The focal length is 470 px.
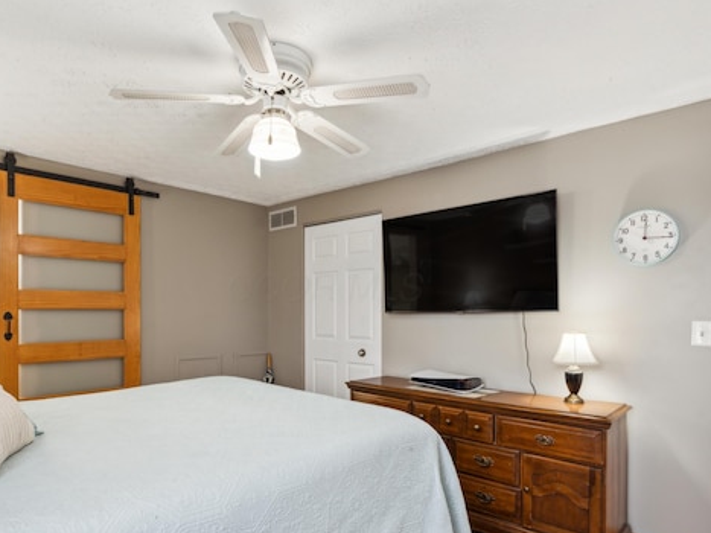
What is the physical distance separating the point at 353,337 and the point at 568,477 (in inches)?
83.2

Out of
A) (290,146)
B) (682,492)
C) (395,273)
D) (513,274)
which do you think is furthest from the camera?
(395,273)

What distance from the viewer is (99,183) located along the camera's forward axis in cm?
373

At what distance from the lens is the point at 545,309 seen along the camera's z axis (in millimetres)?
3061

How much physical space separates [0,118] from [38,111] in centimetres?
28

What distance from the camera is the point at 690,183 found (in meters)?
2.70

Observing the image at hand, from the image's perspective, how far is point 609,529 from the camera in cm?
242

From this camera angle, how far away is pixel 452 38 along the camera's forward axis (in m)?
2.06

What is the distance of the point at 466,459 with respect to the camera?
114 inches

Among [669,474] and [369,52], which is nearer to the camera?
[369,52]

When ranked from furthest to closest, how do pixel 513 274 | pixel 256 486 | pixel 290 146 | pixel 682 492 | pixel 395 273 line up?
pixel 395 273 > pixel 513 274 > pixel 682 492 > pixel 290 146 > pixel 256 486

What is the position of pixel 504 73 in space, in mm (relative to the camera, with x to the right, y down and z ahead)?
(709, -922, 2380)

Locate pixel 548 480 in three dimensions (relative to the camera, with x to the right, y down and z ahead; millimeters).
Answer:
(1033, 1155, 2578)

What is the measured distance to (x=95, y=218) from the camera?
374 centimetres

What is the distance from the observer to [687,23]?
2010mm

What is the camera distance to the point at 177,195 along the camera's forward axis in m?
4.26

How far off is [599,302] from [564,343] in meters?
0.35

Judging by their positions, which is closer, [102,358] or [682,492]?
[682,492]

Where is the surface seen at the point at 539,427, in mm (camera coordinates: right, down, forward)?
(999, 882, 2627)

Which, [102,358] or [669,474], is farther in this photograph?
[102,358]

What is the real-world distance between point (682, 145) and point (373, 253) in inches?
87.3

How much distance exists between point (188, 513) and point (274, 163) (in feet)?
9.64

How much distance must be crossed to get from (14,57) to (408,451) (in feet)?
7.90
